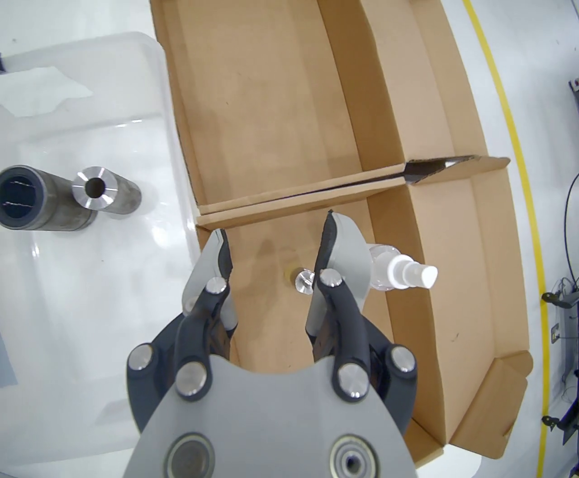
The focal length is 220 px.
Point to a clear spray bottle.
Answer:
(397, 271)

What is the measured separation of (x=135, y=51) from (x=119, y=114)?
0.091 m

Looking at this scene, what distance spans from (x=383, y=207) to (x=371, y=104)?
4.78 inches

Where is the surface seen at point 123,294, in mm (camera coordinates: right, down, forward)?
(-174, 69, 231)

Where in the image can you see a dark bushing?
[42,204]

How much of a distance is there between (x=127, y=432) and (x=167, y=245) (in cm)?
22.2

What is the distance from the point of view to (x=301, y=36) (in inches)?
10.57

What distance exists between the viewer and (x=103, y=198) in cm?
18.3

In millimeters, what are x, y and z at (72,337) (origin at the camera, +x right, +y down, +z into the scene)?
(-227, 115, 220)

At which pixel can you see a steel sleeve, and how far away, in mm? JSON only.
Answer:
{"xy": [106, 191], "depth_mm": 184}

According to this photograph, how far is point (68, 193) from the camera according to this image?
184mm

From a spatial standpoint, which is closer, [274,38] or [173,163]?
[173,163]

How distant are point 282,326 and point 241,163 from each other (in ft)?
0.661

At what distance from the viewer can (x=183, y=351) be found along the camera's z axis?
0.064 m

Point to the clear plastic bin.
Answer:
(104, 63)

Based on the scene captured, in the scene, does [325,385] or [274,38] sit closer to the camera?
[325,385]

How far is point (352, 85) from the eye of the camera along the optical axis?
26.1cm

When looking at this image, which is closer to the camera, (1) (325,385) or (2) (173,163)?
(1) (325,385)

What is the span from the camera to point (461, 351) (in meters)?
0.258

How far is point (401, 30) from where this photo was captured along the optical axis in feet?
0.878

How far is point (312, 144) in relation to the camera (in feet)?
0.886
